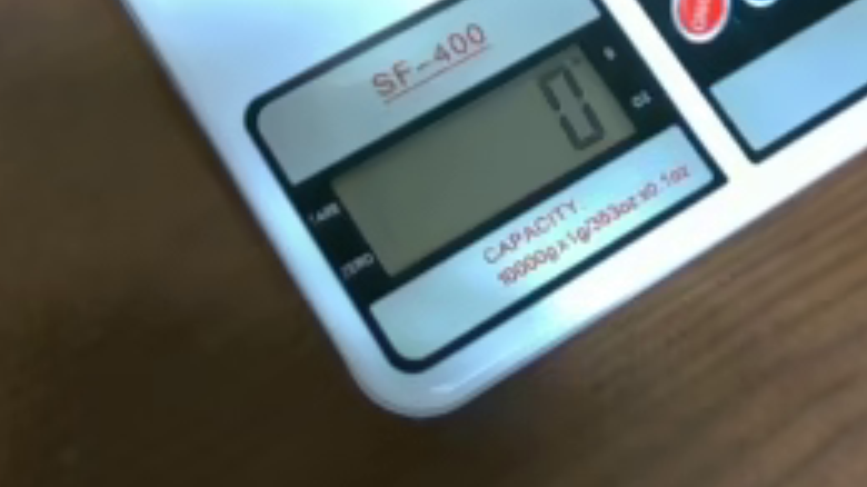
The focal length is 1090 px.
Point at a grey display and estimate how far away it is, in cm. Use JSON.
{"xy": [531, 131], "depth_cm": 19.2}
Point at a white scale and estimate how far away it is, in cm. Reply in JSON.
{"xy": [521, 61], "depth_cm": 19.5}
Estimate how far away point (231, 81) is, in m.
0.188
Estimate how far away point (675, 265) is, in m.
0.189
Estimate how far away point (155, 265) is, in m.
0.198
